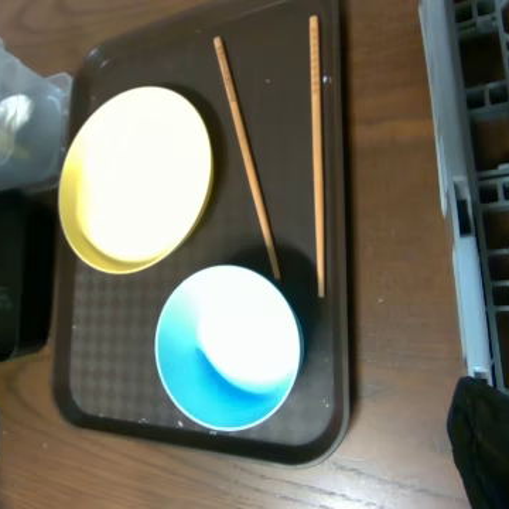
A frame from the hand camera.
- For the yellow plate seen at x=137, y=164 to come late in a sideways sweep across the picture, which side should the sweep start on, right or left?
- right
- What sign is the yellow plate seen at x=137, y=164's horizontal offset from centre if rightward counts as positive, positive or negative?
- negative
